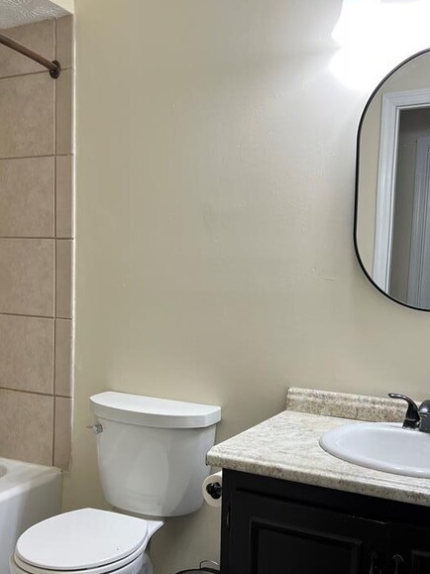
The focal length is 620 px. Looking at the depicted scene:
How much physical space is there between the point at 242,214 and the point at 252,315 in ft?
1.06

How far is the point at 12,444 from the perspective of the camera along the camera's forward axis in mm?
2425

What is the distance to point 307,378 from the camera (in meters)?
1.91

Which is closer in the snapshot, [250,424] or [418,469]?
[418,469]

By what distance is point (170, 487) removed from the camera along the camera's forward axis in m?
1.93

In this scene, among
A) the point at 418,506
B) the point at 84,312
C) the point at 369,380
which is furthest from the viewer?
the point at 84,312

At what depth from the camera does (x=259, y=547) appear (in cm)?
143

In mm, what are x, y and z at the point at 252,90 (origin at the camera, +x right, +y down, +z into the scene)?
(114, -605, 1996)

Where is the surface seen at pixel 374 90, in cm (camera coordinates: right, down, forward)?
(44, -54, 181)

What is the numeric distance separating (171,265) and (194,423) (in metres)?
0.55

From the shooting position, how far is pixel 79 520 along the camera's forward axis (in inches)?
71.6

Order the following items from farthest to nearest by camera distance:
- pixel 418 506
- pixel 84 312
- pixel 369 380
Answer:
1. pixel 84 312
2. pixel 369 380
3. pixel 418 506

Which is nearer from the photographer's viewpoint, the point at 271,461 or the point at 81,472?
the point at 271,461

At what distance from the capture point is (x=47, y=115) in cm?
234

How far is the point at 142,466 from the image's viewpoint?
1.94 metres

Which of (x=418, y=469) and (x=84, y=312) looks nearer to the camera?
(x=418, y=469)

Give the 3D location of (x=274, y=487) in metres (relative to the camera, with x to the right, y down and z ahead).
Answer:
(0.14, 0.46, 1.41)

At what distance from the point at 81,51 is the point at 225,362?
1231 mm

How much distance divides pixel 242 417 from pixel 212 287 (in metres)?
0.44

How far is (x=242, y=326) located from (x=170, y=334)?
272 millimetres

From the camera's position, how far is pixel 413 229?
69.8 inches

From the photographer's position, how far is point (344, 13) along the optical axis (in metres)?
1.73

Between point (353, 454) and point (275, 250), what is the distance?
0.73 m
